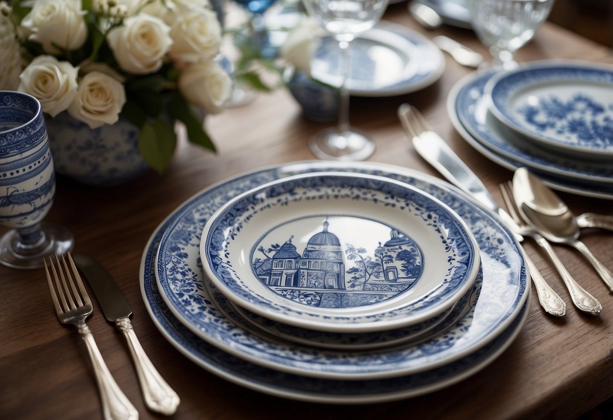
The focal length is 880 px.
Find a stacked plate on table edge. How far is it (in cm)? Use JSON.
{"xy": [333, 311], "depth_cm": 60.4}
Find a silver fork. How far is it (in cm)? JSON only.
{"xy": [543, 242], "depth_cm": 70.5}
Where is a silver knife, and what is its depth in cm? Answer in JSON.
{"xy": [478, 193], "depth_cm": 75.5}
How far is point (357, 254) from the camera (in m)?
0.66
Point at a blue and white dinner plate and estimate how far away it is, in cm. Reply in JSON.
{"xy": [341, 363], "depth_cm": 56.4}
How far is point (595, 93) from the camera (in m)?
0.88
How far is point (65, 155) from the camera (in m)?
0.74
